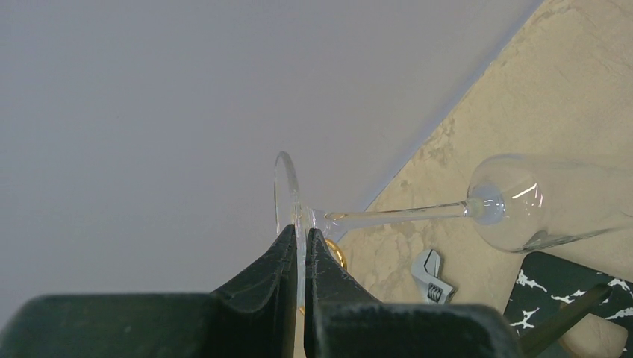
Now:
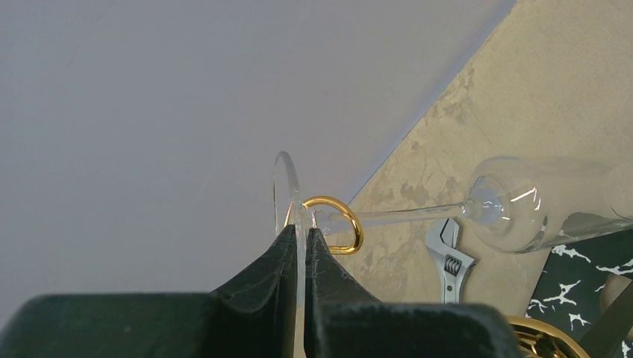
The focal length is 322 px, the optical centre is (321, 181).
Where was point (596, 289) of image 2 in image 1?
[551, 315]
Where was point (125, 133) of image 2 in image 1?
[153, 170]
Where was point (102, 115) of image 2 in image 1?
[136, 156]
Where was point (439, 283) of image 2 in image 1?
hidden
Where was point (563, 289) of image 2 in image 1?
[525, 315]
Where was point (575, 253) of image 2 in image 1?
[534, 283]
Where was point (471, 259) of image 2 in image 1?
[450, 287]
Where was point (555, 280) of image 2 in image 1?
[519, 307]
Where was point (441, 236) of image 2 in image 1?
[425, 266]
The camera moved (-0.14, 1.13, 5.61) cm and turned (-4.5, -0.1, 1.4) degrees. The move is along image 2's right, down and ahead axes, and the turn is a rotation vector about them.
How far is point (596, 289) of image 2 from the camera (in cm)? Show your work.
In image 1: (551, 315)
Lens distortion: small
Without the rotation = (551, 315) rotated by (4.5, 0.1, -1.4) degrees = (548, 281)
Disparity in x = 548 − 596 = -48 px
Pixels from centre = 548 − 321 = 227 px
Depth = (focal length × move right − pixels from centre × move ahead) ÷ disparity = (322 × (-0.14) − 227 × 5.61) ÷ (-48) = (-45.08 − 1273.47) ÷ (-48) = -1318.55 ÷ (-48) = 27.5 cm
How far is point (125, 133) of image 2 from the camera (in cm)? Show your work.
In image 1: (153, 170)
Lens distortion: small
Without the rotation = (153, 170) rotated by (4.5, 0.1, -1.4) degrees = (152, 149)
Disparity in x = 152 − 125 = 27 px
Pixels from centre = 152 − 321 = -169 px
Depth = (focal length × move right − pixels from centre × move ahead) ÷ disparity = (322 × (-0.14) − (-169) × 5.61) ÷ 27 = (-45.08 − (-948.09)) ÷ 27 = 903.01 ÷ 27 = 33.4 cm
